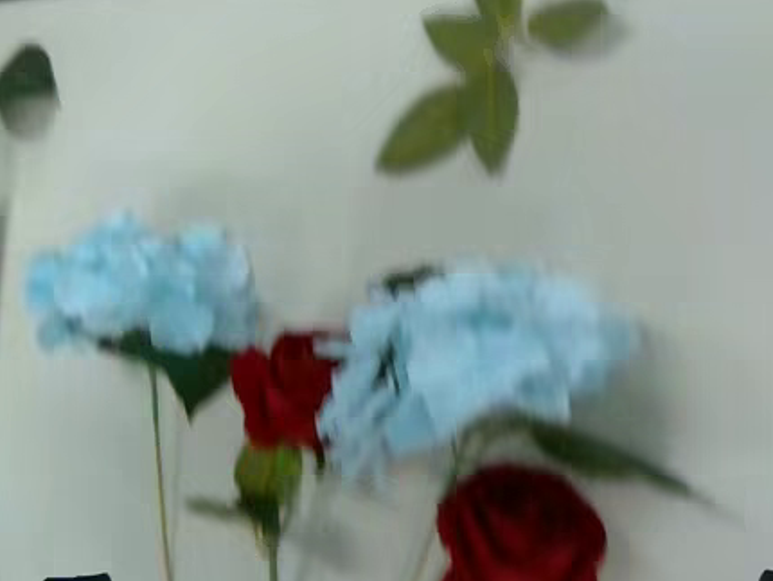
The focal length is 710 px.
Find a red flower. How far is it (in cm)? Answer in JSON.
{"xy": [522, 554], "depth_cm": 33.0}
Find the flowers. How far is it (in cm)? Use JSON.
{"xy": [484, 74], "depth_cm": 40.5}
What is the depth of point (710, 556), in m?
0.341
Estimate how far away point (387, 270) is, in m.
0.443
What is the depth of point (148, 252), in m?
0.455
